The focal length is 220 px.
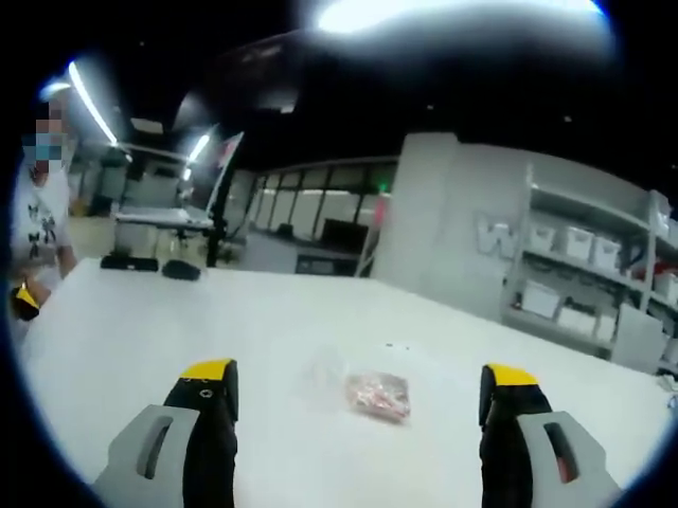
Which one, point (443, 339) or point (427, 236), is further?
point (427, 236)

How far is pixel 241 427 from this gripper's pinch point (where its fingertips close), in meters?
0.14

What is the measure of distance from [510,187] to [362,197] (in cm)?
225.4

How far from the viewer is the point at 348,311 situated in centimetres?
53.4

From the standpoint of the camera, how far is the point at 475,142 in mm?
2191

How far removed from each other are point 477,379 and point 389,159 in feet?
11.19

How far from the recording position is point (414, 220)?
2.65 metres

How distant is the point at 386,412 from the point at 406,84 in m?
3.01

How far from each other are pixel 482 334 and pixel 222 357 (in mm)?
652

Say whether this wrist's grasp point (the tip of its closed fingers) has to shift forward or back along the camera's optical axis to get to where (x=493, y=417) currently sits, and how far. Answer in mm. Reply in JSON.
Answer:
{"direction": "back", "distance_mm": 70}

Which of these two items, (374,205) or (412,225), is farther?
(374,205)

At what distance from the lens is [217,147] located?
0.56 metres

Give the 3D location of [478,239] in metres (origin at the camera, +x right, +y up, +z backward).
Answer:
(1.348, 0.243, -2.122)

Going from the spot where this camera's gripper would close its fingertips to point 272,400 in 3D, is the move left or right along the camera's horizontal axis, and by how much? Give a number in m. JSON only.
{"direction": "left", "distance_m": 0.090}

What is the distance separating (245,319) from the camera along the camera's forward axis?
1.111 ft

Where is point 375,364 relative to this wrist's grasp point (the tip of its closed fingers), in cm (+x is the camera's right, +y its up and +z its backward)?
(2.4, -9.8, -18.3)

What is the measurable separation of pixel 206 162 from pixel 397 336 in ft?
2.59

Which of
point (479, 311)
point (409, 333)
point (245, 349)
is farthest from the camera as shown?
point (479, 311)

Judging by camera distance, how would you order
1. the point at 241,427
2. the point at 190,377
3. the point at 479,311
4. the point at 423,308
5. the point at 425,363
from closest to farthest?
the point at 190,377 → the point at 241,427 → the point at 425,363 → the point at 423,308 → the point at 479,311

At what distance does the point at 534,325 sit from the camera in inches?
57.21

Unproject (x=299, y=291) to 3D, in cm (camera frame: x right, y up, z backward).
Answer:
(-14.3, -7.9, -59.6)

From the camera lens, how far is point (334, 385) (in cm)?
23.8

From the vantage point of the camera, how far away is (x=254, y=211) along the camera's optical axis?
4927 millimetres

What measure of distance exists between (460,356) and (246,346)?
1.293ft

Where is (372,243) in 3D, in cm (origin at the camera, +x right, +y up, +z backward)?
(27.4, 24.8, -299.7)

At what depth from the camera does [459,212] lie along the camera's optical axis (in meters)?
2.29
